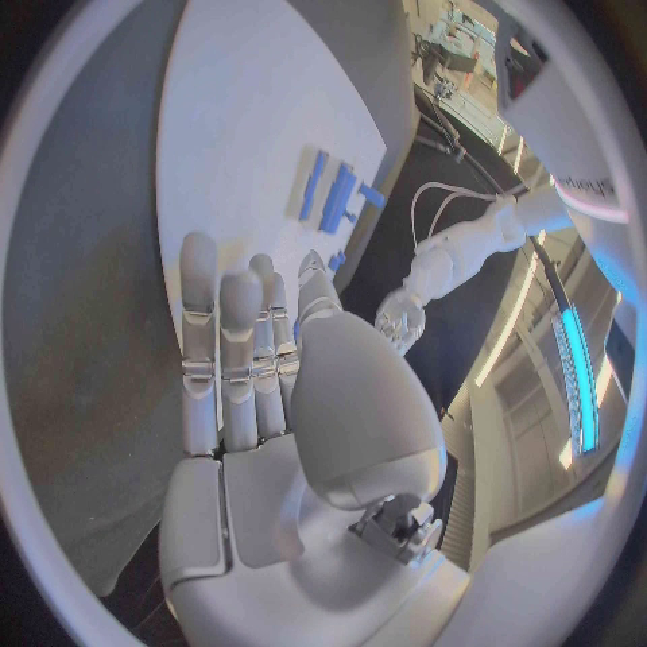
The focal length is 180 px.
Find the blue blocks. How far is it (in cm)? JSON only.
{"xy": [337, 200], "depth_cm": 17.1}
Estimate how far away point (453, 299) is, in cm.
92.3
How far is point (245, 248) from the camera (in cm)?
13.2
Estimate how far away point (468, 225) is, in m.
0.338
